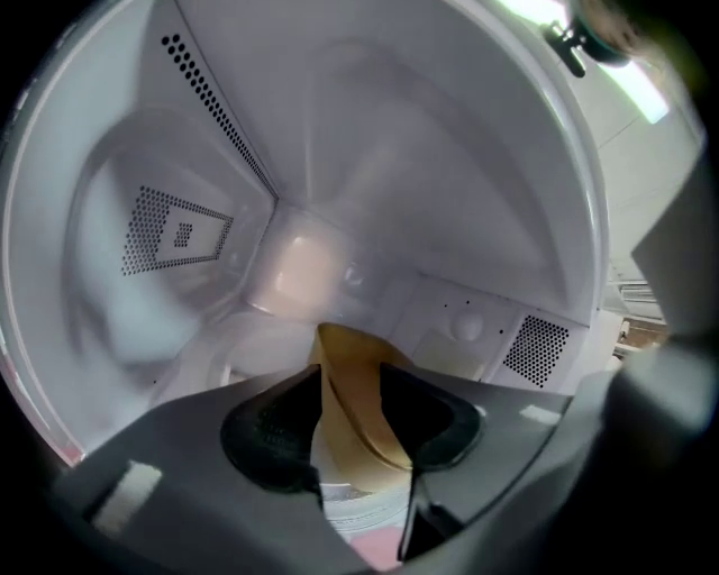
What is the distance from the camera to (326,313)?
29.0cm

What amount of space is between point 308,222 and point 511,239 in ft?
0.835

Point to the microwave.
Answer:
[371, 135]

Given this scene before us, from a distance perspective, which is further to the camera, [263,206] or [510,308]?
[263,206]

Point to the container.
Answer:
(356, 421)

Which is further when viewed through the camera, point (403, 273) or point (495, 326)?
point (403, 273)

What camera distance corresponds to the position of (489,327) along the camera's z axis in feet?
0.522

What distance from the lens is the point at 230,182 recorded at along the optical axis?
0.367 ft

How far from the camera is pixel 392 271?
295 millimetres

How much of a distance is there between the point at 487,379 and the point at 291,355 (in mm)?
214

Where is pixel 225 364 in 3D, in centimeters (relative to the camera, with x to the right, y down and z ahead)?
(-11.1, 6.9, 11.7)

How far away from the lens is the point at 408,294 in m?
0.307

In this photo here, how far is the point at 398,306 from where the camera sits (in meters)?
0.310

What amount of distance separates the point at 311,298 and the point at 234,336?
141mm

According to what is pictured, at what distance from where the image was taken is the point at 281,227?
242 millimetres

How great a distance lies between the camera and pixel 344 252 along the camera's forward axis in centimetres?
27.7

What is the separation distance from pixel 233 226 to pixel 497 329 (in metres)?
0.323

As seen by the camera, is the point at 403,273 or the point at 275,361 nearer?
the point at 275,361

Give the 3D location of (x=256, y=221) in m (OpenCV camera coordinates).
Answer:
(-0.132, -0.084, 0.201)
